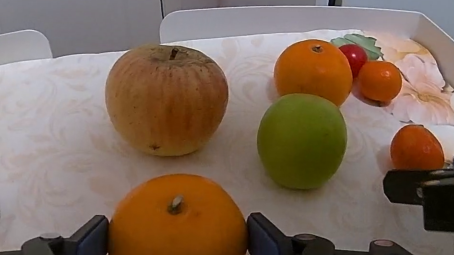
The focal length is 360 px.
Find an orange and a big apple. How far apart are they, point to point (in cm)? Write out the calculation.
Orange: pixel (178, 238), depth: about 12.7 cm
Big apple: pixel (166, 99), depth: about 18.7 cm
Offset in the image plane: about 5.7 cm
Depth offset = 18.7 - 12.7 = 6.0 cm
Straight-line distance = sqrt(offset in the image plane^2 + depth offset^2) = sqrt(5.7^2 + 6.0^2) = 8.3 cm
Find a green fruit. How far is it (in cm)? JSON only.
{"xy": [301, 140], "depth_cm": 18.2}
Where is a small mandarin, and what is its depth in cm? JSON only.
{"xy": [380, 81], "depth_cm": 24.4}
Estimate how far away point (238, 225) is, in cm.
13.6
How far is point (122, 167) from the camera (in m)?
0.226
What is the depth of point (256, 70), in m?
0.296
